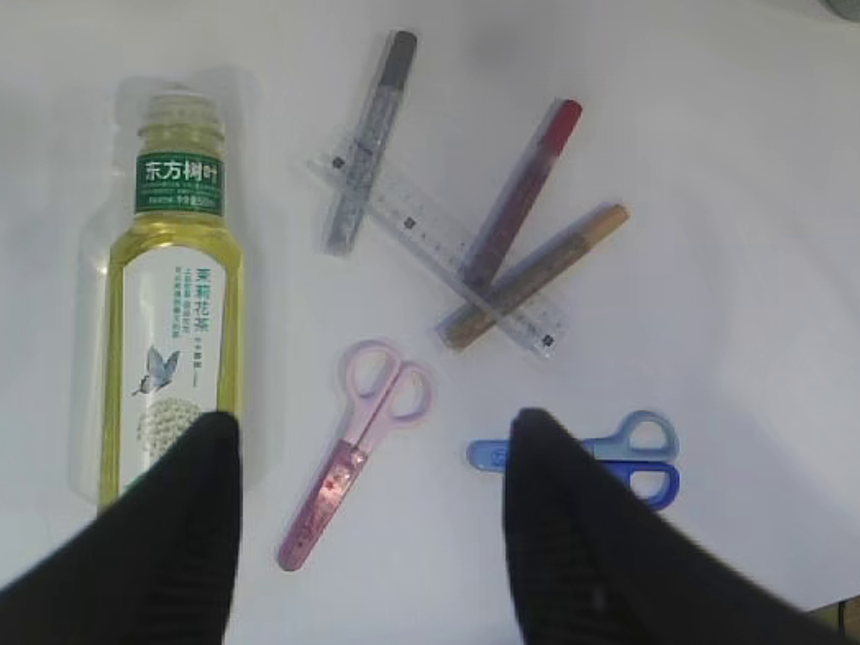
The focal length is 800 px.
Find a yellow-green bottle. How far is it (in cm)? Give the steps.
Location: (174, 268)
Edges: (109, 296), (242, 301)
Size in pixels = √((242 − 109)² + (301 − 296)²) = 133 px
Physical size ≈ 5.8 cm
Depth = focal length × physical size / size in pixels = 800 × 5.8 / 133 = 34.9 cm
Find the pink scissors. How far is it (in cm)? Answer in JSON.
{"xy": [376, 416], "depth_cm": 42.6}
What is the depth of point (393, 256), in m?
0.440
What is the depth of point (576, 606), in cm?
8.7
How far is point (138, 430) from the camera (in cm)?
34.4
